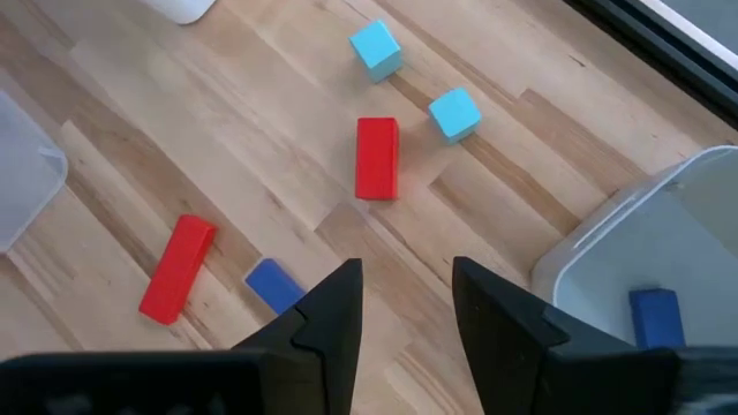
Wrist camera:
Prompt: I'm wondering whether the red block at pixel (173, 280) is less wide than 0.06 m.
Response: yes

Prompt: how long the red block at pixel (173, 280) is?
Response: 0.092 m

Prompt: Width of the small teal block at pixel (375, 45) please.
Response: 0.029 m

